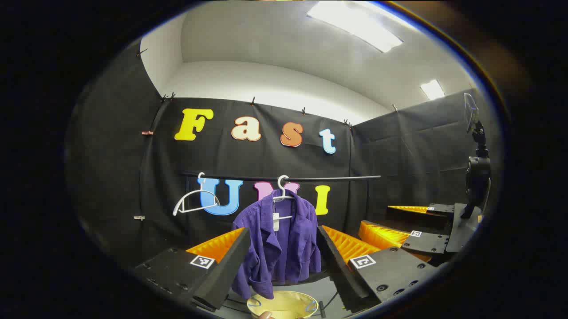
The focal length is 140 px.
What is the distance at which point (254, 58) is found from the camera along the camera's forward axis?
168.0cm

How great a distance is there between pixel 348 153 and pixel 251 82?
160.0cm

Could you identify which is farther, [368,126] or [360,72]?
[360,72]

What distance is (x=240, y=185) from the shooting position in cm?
96.7

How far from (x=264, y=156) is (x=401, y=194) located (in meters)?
1.116

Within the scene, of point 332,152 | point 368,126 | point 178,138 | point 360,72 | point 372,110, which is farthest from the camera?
point 372,110

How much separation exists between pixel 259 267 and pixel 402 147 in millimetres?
1299

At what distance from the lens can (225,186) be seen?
3.047ft

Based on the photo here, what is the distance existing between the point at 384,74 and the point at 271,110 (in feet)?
6.362

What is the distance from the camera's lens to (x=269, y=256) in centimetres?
45.2

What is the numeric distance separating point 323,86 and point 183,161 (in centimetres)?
224.6

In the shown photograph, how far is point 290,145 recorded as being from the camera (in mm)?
1166

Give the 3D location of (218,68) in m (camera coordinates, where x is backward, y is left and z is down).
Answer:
(-1.542, 0.996, -1.616)

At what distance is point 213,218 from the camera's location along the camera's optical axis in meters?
0.837

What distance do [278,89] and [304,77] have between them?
2.084 feet

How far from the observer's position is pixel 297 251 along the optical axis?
1.597 ft

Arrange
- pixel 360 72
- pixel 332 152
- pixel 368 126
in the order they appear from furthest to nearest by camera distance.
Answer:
pixel 360 72 → pixel 332 152 → pixel 368 126

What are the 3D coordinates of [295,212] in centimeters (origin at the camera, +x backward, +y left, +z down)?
(-55.6, -5.0, 23.9)

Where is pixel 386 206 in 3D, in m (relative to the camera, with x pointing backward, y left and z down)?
(-0.800, -0.756, 0.374)

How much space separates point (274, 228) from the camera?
1.673 feet

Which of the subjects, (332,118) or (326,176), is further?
(332,118)

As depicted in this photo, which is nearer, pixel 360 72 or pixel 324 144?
pixel 324 144

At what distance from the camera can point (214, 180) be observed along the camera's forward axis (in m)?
0.913
